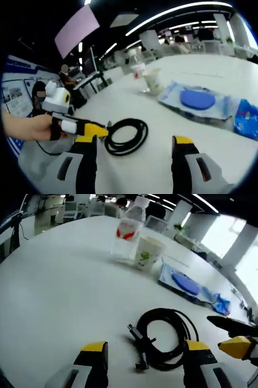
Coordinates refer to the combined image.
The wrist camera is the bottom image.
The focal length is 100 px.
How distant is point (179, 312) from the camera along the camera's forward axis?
195 millimetres

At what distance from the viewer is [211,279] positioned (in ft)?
1.65

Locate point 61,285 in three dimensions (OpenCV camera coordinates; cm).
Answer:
(-12.5, -1.2, 16.4)

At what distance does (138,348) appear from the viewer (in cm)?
13.0

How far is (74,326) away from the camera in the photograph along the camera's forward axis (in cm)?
12.5

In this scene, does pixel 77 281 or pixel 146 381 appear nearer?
pixel 146 381

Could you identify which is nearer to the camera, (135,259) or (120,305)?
(120,305)

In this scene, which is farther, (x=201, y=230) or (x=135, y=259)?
(x=201, y=230)

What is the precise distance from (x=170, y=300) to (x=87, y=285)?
0.18 m

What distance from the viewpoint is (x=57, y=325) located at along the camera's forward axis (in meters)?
0.12

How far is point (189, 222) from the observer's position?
413.1 cm

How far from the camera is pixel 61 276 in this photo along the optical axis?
0.18 m

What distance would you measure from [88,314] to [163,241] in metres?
0.71

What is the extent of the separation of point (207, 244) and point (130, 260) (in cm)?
421.4

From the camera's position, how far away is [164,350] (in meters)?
0.14

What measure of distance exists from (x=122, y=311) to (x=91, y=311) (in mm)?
50

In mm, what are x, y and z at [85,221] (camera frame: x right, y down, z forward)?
(-291, -440, 518)
